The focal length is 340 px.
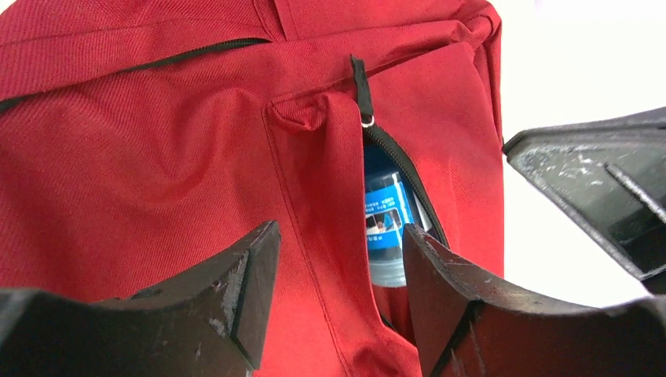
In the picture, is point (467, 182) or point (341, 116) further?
point (467, 182)

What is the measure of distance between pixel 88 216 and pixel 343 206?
110 mm

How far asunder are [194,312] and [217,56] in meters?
0.149

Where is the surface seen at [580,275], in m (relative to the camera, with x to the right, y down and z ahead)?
(0.476, 0.171, 0.661)

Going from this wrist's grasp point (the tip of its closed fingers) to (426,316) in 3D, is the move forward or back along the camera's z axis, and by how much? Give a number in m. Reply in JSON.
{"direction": "back", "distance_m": 0.044}

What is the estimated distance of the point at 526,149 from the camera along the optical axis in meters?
0.132

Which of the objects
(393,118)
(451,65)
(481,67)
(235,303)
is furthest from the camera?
(481,67)

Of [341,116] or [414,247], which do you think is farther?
[341,116]

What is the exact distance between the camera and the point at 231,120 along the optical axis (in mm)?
178

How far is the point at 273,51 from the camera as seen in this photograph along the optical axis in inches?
7.38

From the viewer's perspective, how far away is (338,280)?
0.709 ft

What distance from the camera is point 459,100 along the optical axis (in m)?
0.236

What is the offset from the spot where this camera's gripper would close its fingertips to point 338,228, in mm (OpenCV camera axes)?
(0, 3, 38)

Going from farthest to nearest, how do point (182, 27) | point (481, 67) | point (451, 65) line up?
point (481, 67) → point (451, 65) → point (182, 27)

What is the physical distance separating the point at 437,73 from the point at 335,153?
10.8cm

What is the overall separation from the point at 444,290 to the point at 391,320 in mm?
159

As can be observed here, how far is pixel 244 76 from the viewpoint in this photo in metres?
0.182

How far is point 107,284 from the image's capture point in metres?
0.131

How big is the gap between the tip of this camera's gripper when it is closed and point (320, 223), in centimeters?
5.1

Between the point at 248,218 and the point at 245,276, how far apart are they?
0.087 metres

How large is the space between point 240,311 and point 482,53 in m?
0.293

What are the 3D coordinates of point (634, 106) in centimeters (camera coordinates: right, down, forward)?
(52.3, -14.5, 59.3)

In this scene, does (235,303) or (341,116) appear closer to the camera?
(235,303)

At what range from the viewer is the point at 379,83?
0.667ft

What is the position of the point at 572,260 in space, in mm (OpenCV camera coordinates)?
(461, 142, 663)

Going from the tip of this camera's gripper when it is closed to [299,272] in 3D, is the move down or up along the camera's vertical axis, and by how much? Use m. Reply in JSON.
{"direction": "down", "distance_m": 0.031}

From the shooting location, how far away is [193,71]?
172 mm
